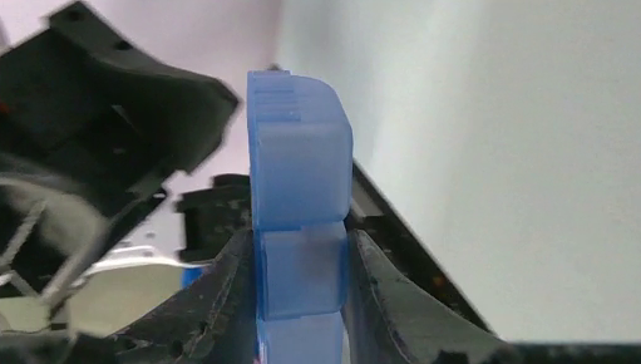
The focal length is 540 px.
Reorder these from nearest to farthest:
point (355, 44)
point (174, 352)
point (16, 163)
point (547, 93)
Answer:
point (174, 352), point (16, 163), point (547, 93), point (355, 44)

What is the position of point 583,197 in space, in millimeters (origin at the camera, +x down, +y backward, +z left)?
(8, -278, -134)

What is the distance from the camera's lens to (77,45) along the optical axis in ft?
0.791

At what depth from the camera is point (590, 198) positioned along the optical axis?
0.903 feet

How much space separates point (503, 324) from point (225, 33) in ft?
1.827

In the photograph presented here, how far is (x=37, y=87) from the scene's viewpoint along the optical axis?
0.243 meters

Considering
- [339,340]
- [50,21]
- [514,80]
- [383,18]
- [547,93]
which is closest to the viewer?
[339,340]

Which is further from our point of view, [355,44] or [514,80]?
[355,44]

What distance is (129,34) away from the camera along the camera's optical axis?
0.699 metres

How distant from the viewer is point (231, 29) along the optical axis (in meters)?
0.742

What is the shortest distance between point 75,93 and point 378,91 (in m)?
0.284

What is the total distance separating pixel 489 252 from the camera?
0.346 metres

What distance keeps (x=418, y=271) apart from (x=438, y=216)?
2.26 inches

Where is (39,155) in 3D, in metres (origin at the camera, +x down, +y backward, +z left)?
(-0.012, -0.238, 0.126)

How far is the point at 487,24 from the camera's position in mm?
342

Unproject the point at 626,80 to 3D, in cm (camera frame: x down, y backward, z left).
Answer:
(-4.7, -25.4, -14.3)

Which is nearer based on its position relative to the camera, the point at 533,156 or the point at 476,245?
the point at 533,156

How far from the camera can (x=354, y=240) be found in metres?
0.129

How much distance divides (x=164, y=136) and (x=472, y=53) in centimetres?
21.4

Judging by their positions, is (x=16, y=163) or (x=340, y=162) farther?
(x=16, y=163)

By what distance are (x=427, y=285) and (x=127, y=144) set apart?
0.258 meters

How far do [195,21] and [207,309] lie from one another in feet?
2.270

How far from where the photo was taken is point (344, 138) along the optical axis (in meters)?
0.115
